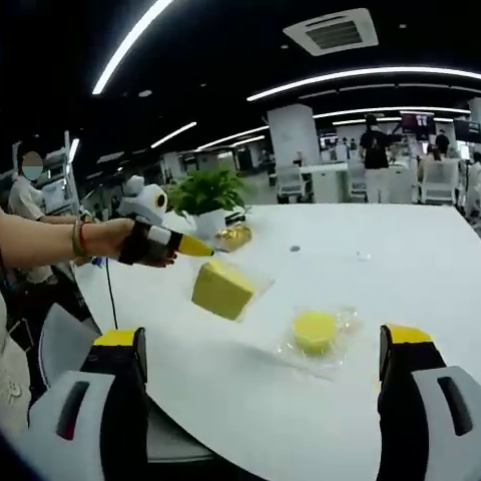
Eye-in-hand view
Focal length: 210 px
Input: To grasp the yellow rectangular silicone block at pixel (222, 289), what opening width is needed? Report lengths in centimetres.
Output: Close to 8.2cm.
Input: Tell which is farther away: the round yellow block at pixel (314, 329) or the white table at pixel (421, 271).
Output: The white table lies farther out.
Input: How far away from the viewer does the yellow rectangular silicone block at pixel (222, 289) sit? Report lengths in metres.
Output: Estimated at 0.290m.
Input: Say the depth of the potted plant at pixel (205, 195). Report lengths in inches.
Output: 34.8in, roughly.
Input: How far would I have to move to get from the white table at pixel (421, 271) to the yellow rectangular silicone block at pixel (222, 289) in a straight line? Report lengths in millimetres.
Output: ~487mm
